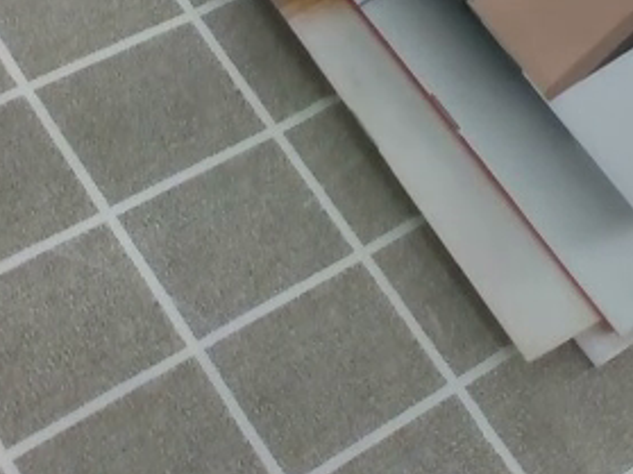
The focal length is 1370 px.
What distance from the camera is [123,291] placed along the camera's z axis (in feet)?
1.039

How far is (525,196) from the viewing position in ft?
1.106

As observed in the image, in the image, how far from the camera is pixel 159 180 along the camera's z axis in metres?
0.330

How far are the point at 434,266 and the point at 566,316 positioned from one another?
3.4cm

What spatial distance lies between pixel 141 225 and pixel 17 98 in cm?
4.6

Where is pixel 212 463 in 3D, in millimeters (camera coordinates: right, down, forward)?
(-23, 50, 303)

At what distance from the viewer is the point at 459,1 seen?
1.158 ft

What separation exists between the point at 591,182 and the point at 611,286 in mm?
26

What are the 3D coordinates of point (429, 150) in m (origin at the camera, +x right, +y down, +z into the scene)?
(0.028, -0.021, 0.339)

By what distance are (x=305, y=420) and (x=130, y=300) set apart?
4.9 cm

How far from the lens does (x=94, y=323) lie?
31.3cm

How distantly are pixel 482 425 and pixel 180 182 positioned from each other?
92 millimetres

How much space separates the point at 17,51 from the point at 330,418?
0.120 m

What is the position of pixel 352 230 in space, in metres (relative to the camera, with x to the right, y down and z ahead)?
(0.009, -0.002, 0.332)

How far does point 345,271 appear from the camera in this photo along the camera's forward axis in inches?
12.89

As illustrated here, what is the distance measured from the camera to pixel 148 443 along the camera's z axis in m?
0.303

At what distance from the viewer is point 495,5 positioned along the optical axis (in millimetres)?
331

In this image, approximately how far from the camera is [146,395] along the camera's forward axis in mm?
307
